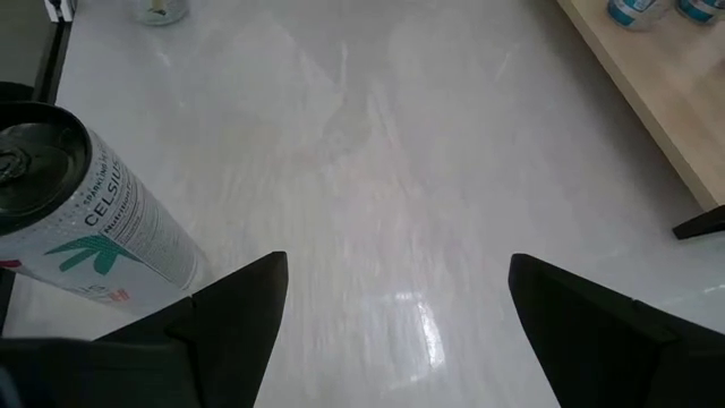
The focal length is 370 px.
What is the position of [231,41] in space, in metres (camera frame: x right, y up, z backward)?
(-0.143, 0.171, -0.385)

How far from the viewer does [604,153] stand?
36.3 cm

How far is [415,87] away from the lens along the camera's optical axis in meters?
0.379

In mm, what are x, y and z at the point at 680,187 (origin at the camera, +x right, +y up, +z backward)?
(300, 17, -351)

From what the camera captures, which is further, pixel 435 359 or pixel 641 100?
pixel 641 100

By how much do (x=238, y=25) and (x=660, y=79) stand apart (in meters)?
0.429

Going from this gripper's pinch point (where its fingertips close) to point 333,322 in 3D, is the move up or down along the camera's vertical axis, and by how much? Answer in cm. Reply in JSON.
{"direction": "down", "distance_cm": 6.7}

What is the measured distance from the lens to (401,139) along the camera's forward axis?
0.347 meters

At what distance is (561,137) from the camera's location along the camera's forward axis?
0.367 m

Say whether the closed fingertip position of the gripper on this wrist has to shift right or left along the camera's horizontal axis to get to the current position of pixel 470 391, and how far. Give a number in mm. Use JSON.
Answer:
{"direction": "right", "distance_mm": 61}

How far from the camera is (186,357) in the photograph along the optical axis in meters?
0.057

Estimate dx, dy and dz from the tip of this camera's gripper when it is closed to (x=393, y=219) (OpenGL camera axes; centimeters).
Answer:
(1.1, 0.7, -20.0)

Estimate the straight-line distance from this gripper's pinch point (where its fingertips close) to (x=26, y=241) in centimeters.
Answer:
12.4

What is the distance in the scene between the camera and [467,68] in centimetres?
40.0

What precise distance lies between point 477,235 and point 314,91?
20.6 centimetres

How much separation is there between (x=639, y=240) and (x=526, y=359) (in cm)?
15.6

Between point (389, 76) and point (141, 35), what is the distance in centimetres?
25.9

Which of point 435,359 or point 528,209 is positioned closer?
point 435,359

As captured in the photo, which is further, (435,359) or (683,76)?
(683,76)

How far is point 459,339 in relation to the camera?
10.70 inches

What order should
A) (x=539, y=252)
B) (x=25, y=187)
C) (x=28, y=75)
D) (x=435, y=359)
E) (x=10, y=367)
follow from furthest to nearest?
1. (x=28, y=75)
2. (x=539, y=252)
3. (x=435, y=359)
4. (x=25, y=187)
5. (x=10, y=367)

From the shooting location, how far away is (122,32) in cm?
37.5

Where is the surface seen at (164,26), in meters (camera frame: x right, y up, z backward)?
(-0.213, 0.187, -0.385)

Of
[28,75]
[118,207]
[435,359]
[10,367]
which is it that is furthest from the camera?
[28,75]

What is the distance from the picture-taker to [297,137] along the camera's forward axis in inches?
13.24

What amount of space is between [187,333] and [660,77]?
449mm

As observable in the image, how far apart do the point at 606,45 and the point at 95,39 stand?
0.513 metres
